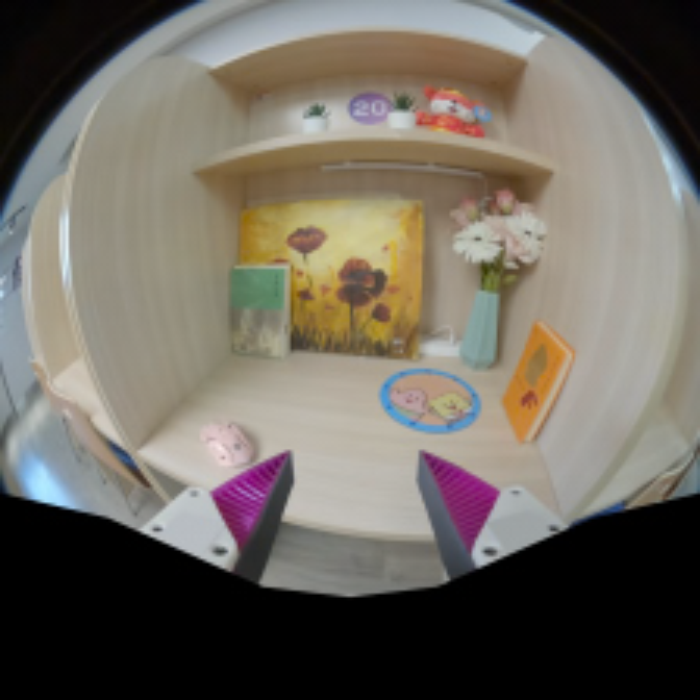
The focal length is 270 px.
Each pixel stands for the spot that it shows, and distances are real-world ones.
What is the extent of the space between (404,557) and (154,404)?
103.4cm

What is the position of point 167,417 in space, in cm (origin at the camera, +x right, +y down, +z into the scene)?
(-39.0, 14.5, 47.1)

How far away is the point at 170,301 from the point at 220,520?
533 mm

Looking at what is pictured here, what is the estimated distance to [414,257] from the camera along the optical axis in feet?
2.005

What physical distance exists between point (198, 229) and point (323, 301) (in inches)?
14.26

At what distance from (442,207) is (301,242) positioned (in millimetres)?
375

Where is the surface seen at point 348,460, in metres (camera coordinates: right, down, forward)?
(-0.003, 0.178, 0.411)

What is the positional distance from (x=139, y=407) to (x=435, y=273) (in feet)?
2.499

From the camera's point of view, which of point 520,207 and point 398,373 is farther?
point 398,373

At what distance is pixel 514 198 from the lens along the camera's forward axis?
0.435 m

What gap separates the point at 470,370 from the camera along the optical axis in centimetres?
64.4

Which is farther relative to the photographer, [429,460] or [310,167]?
[310,167]

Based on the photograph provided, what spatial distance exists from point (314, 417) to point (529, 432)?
0.407 metres

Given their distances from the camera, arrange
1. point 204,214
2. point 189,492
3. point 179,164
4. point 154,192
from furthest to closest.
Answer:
1. point 204,214
2. point 179,164
3. point 154,192
4. point 189,492

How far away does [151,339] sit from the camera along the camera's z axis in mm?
425

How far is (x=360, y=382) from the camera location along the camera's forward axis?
1.984 ft

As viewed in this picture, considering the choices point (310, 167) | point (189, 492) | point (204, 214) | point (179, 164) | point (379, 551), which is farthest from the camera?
point (379, 551)

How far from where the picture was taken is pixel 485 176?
52.8 centimetres

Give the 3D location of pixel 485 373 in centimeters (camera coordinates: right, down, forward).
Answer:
(34.2, 6.1, 63.1)

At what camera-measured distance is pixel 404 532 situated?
292 millimetres

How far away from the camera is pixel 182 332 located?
520 mm

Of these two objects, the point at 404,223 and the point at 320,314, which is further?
the point at 320,314

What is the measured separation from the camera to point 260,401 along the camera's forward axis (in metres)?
0.541
